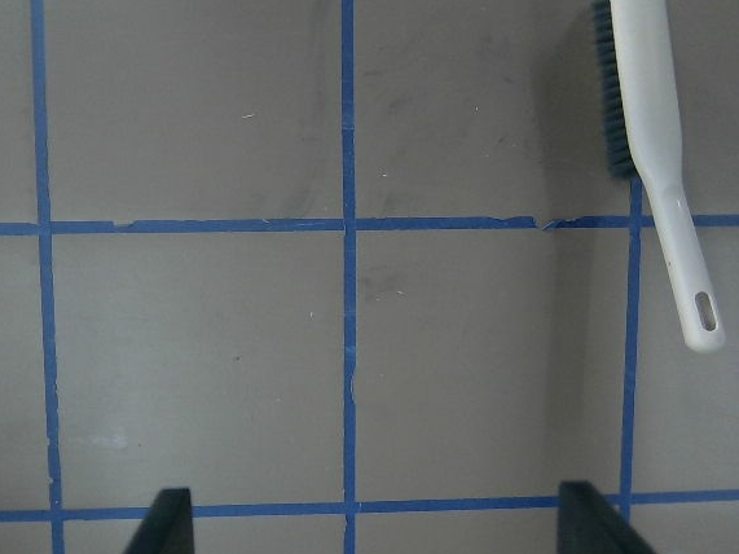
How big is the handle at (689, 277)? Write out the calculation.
Real size ≈ 12.1 cm
Edge pixels: (667, 187), (708, 351)
Size in pixels = √((708 − 667)² + (351 − 187)²) = 169 px
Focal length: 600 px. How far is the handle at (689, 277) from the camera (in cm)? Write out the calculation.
Depth = focal length × real size ÷ size in pixels = 600 × 12.1 ÷ 169 = 43.0 cm
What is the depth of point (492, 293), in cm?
49.7
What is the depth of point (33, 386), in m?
0.49
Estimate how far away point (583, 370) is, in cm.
50.6
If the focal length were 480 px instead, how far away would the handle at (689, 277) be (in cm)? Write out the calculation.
Depth = focal length × real size ÷ size in pixels = 480 × 12.1 ÷ 169 = 34.4 cm
